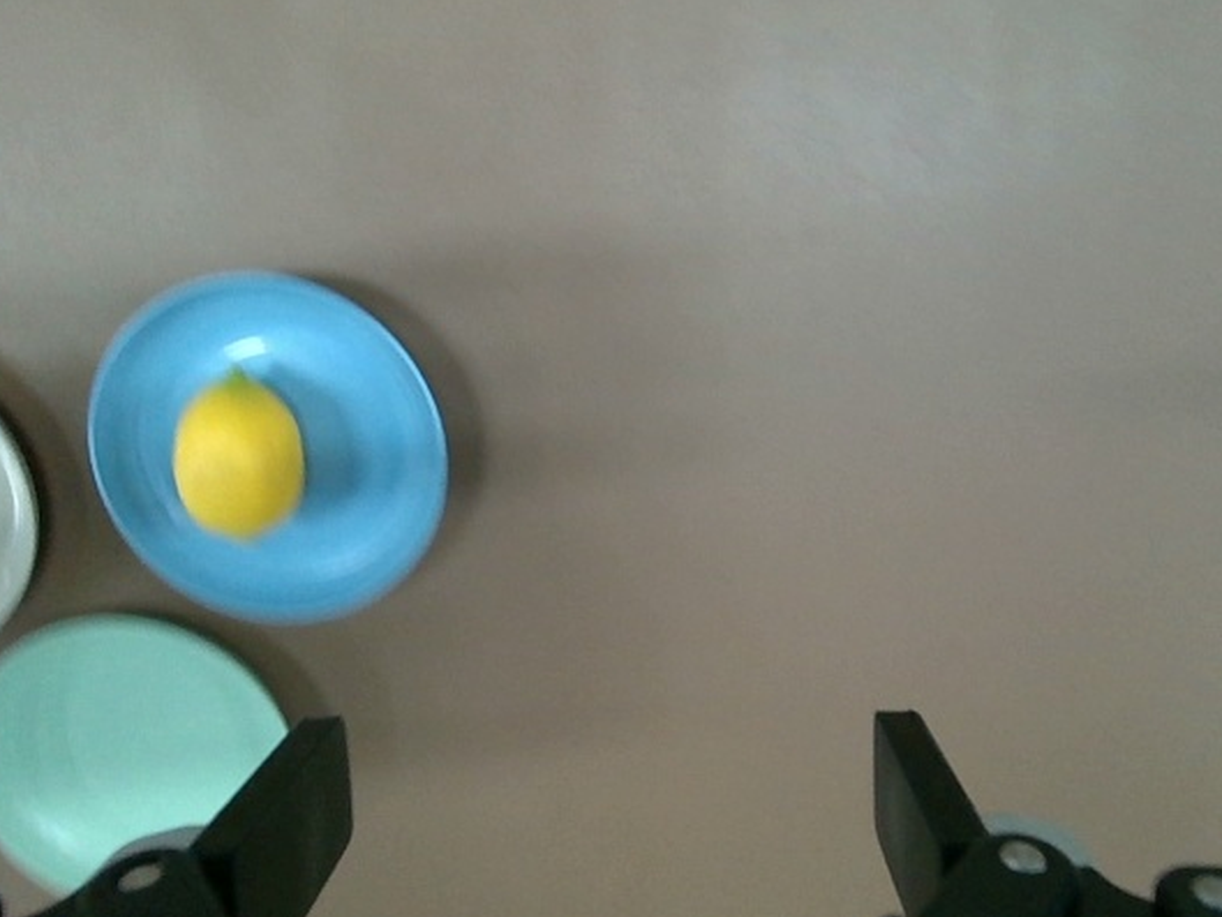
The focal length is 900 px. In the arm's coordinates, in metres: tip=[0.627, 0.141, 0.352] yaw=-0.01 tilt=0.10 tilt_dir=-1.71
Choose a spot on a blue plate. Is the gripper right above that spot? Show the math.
Blue plate: at (368, 518)
Where the gripper would land: (656, 371)
Error right in the picture ≈ -0.167 m
Error up in the picture ≈ -0.083 m
Picture right, in the arm's axes = (cos(yaw), sin(yaw)) = (cos(-0.01), sin(-0.01)) = (1.000, -0.010)
Picture up, in the arm's axes = (-sin(yaw), cos(yaw)) = (0.010, 1.000)
Move = error right × picture right + error up × picture up = -0.167 × (1.000, -0.010) + (-0.083) × (0.010, 1.000) = (-0.168, -0.081) m
Goal = tip + move = (0.627, 0.141) + (-0.168, -0.081) = (0.459, 0.060) m
Distance to move = √((-0.168)² + (-0.081)²) = 0.187 m
Lined up (within 0.02 m)? 0.187 ≥ 0.02, so no
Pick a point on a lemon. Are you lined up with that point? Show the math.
Lemon: at (239, 444)
Where the gripper would land: (656, 371)
Error right in the picture ≈ -0.210 m
Error up in the picture ≈ -0.023 m
Picture right, in the arm's axes = (cos(yaw), sin(yaw)) = (cos(-0.01), sin(-0.01)) = (1.000, -0.010)
Picture up, in the arm's axes = (-sin(yaw), cos(yaw)) = (0.010, 1.000)
Move = error right × picture right + error up × picture up = -0.210 × (1.000, -0.010) + (-0.023) × (0.010, 1.000) = (-0.210, -0.021) m
Goal = tip + move = (0.627, 0.141) + (-0.210, -0.021) = (0.417, 0.120) m
Distance to move = √((-0.210)² + (-0.021)²) = 0.211 m
Lined up (within 0.02 m)? 0.211 ≥ 0.02, so no
